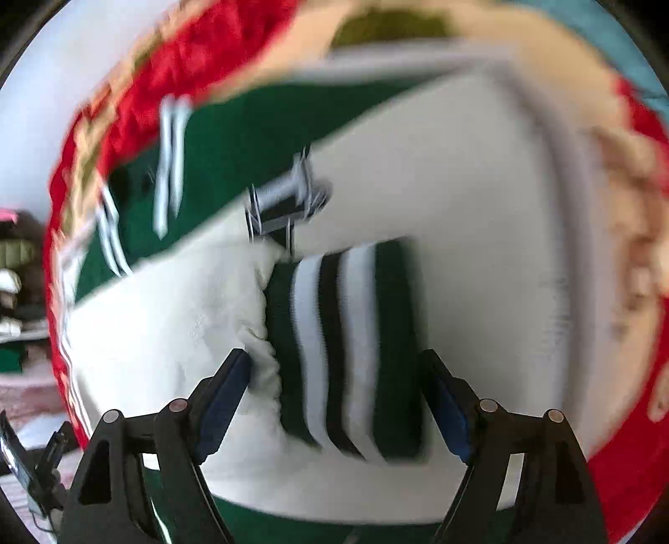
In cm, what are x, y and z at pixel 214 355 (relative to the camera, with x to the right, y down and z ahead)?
(-6.0, 3.6, 11.8)

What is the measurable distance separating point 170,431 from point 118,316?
0.506ft

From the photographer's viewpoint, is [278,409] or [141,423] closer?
[141,423]

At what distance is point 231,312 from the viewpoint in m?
0.118

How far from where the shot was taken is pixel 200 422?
6.5 cm

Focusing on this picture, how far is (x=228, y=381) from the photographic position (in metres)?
0.087

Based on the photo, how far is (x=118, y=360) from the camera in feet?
0.503

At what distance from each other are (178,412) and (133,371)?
0.134 meters

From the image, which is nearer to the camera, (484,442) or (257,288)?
(484,442)

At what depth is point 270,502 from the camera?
10.8cm

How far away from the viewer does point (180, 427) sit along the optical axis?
6.0 cm

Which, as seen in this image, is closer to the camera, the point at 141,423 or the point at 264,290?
the point at 141,423

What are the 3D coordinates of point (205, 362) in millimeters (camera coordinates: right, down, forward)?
(-67, 40, 118)

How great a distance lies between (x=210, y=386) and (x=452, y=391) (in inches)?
3.35

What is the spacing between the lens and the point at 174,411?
2.59 inches

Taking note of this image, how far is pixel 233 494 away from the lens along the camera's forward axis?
116mm

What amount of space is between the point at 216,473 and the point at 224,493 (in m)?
0.019

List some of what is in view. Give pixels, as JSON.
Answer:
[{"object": "striped cuff", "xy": [343, 352]}]
